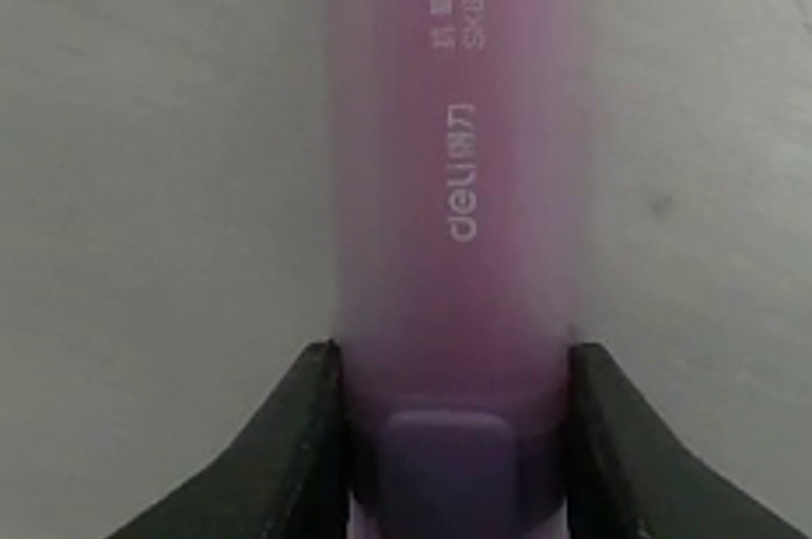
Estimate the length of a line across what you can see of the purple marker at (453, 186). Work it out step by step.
Actual size ~ 2.4 cm
Edges: (338, 191), (576, 182)
Size in pixels = sqrt((576 - 338)**2 + (191 - 182)**2) = 238 px
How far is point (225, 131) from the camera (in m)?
0.143
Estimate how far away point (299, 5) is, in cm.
13.8
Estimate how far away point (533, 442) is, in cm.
13.8
